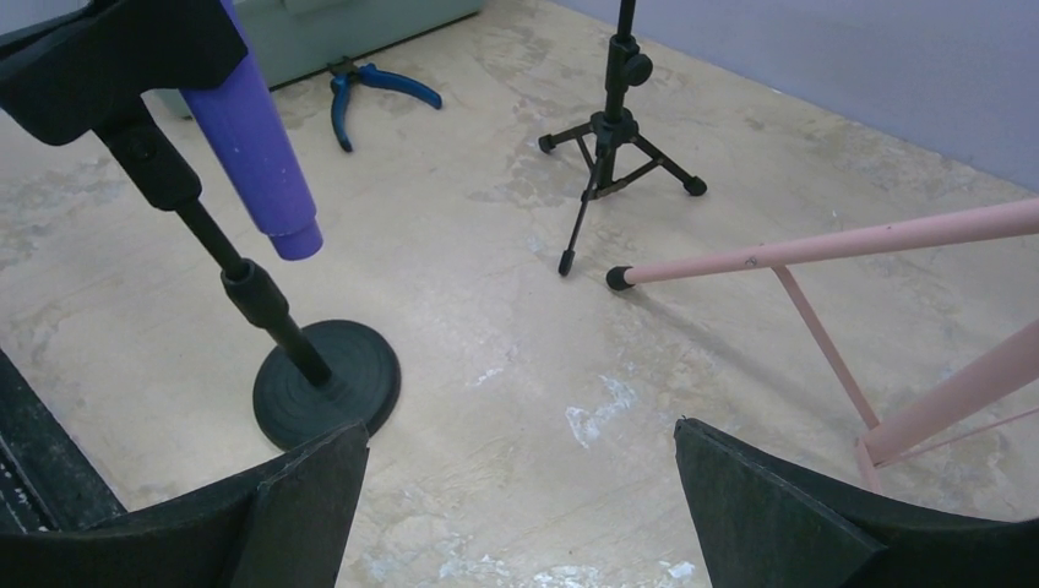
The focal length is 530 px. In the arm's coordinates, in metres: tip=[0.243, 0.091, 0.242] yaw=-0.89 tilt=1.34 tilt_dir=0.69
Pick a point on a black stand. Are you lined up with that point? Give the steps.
Black stand: pixel (612, 125)
Spot straight below the gripper: (539, 566)
Gap right in the picture ≈ 0.068 m
Gap up in the picture ≈ 0.303 m
Picture right, in the arm's axes = (cos(yaw), sin(yaw)) = (cos(-0.89), sin(-0.89)) = (0.629, -0.777)
Picture up, in the arm's axes = (-sin(yaw), cos(yaw)) = (0.777, 0.629)
Move = gap right × picture right + gap up × picture up = 0.068 × (0.629, -0.777) + 0.303 × (0.777, 0.629) = (0.278, 0.138) m
Goal = tip + move = (0.243, 0.091) + (0.278, 0.138) = (0.521, 0.229) m
Distance to move = √(0.278² + 0.138²) = 0.310 m
Lined up (within 0.02 m)? 0.310 ≥ 0.02, so no
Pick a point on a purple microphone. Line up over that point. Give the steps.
Purple microphone: pixel (232, 109)
Spot straight below the gripper: (539, 566)
Gap right in the picture ≈ -0.113 m
Gap up in the picture ≈ 0.127 m
Picture right, in the arm's axes = (cos(yaw), sin(yaw)) = (cos(-0.89), sin(-0.89)) = (0.629, -0.777)
Picture up, in the arm's axes = (-sin(yaw), cos(yaw)) = (0.777, 0.629)
Move = gap right × picture right + gap up × picture up = -0.113 × (0.629, -0.777) + 0.127 × (0.777, 0.629) = (0.028, 0.168) m
Goal = tip + move = (0.243, 0.091) + (0.028, 0.168) = (0.271, 0.259) m
Distance to move = √(0.028² + 0.168²) = 0.170 m
Lined up before the move (within 0.02 m)? 0.170 ≥ 0.02, so no
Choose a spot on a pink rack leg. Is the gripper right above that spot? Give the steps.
Pink rack leg: pixel (1001, 373)
Spot straight below the gripper: (539, 566)
Gap right in the picture ≈ 0.208 m
Gap up in the picture ≈ 0.049 m
Picture right, in the arm's axes = (cos(yaw), sin(yaw)) = (cos(-0.89), sin(-0.89)) = (0.629, -0.777)
Picture up, in the arm's axes = (-sin(yaw), cos(yaw)) = (0.777, 0.629)
Move = gap right × picture right + gap up × picture up = 0.208 × (0.629, -0.777) + 0.049 × (0.777, 0.629) = (0.169, -0.131) m
Goal = tip + move = (0.243, 0.091) + (0.169, -0.131) = (0.412, -0.040) m
Distance to move = √(0.169² + (-0.131)²) = 0.214 m
Lined up (within 0.02 m)? 0.214 ≥ 0.02, so no
